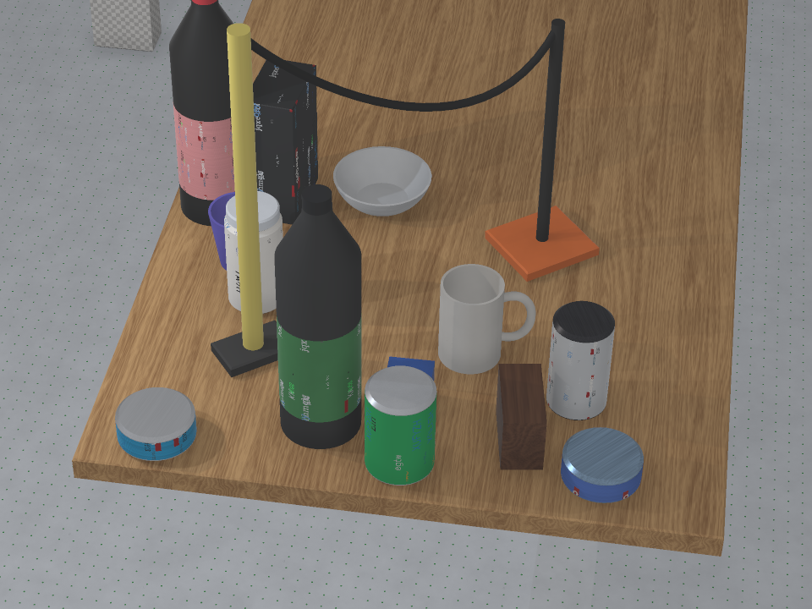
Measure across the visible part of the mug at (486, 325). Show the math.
Actual size ≈ 11.6 cm
Opposite edges: (485, 371), (488, 267)
Apparent size = sqrt((488 - 485)^2 + (371 - 267)^2) = 104 px
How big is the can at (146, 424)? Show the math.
Actual size ≈ 8.4 cm
Opposite edges: (116, 424), (195, 424)
Apparent size = 195 - 116 = 79 px
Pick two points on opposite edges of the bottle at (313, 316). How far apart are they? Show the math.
Actual size ≈ 8.6 cm
Opposite edges: (277, 316), (360, 316)
Apparent size = 360 - 277 = 83 px
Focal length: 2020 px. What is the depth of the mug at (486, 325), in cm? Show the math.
Depth = focal length * actual size / apparent size = 2020 * 11.6 / 104 = 225.3 cm
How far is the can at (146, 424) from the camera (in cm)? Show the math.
Depth = focal length * actual size / apparent size = 2020 * 8.4 / 79 = 214.8 cm
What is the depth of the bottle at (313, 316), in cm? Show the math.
Depth = focal length * actual size / apparent size = 2020 * 8.6 / 83 = 209.3 cm
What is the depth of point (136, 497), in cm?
312.8
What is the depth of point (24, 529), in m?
3.074
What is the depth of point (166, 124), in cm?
387.3
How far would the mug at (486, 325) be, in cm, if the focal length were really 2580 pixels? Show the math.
Depth = focal length * actual size / apparent size = 2580 * 11.6 / 104 = 287.8 cm
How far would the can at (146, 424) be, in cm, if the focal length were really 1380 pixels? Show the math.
Depth = focal length * actual size / apparent size = 1380 * 8.4 / 79 = 146.7 cm
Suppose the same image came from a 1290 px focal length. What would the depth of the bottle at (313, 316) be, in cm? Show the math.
Depth = focal length * actual size / apparent size = 1290 * 8.6 / 83 = 133.7 cm
